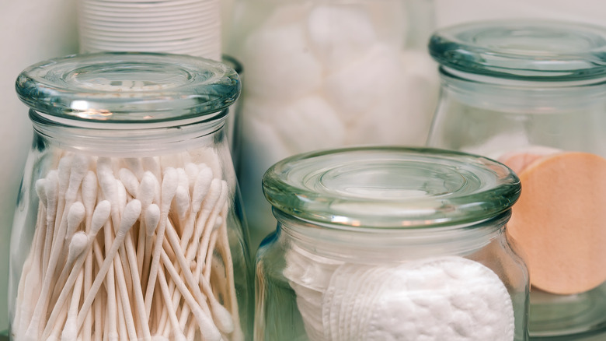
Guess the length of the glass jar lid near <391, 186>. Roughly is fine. 11 centimetres
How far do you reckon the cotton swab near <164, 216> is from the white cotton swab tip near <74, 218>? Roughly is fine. 4 centimetres
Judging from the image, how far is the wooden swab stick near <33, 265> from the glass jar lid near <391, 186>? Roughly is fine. 15 centimetres
